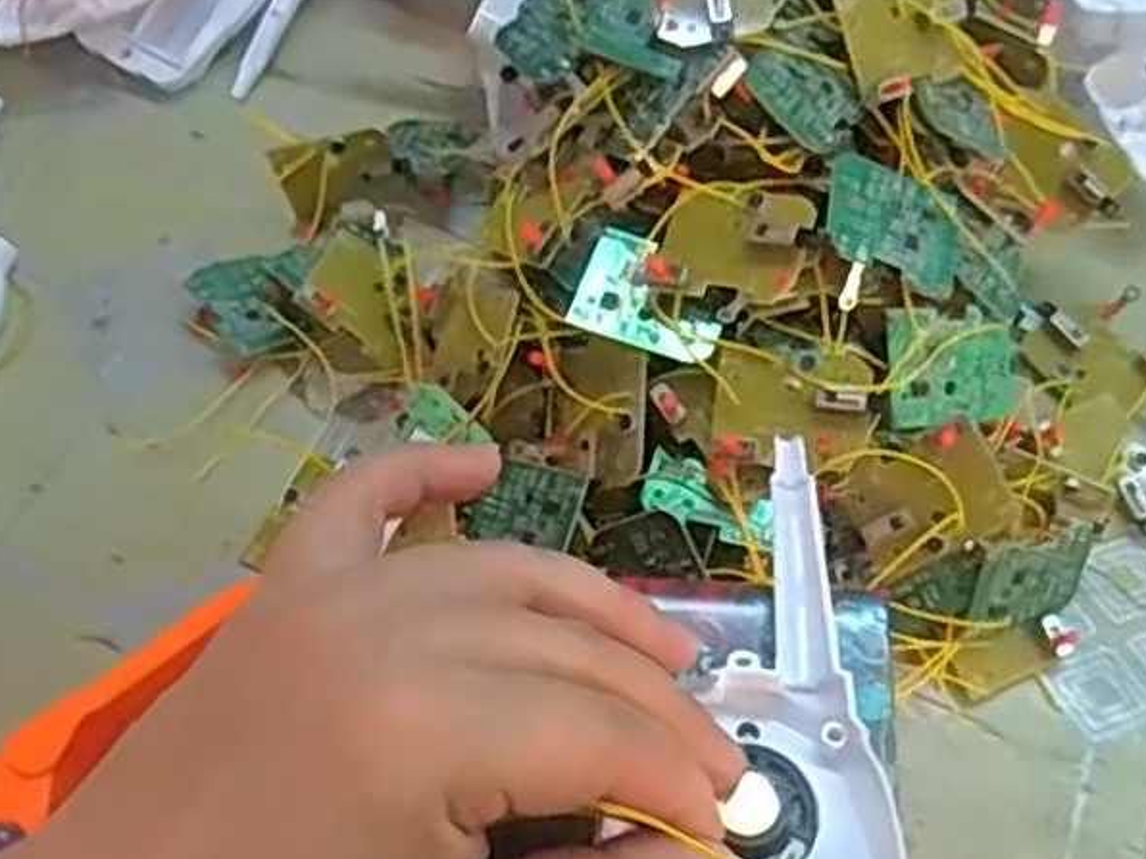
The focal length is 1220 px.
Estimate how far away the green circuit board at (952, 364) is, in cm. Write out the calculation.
Opposite edges: (886, 370), (1016, 370)
Real size ≈ 3.7 cm
Apparent size = 1016 - 886 = 130 px
Depth = focal length × real size / apparent size = 1220 × 3.7 / 130 = 34.7 cm
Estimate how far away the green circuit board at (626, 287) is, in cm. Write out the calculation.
Opposite edges: (580, 275), (720, 332)
Real size ≈ 4.3 cm
Apparent size = √((720 - 580)² + (332 - 275)²) = 151 px
Depth = focal length × real size / apparent size = 1220 × 4.3 / 151 = 34.7 cm
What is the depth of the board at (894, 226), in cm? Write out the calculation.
Opposite edges: (827, 196), (962, 257)
Real size ≈ 4.2 cm
Apparent size = √((962 - 827)² + (257 - 196)²) = 148 px
Depth = focal length × real size / apparent size = 1220 × 4.2 / 148 = 34.6 cm
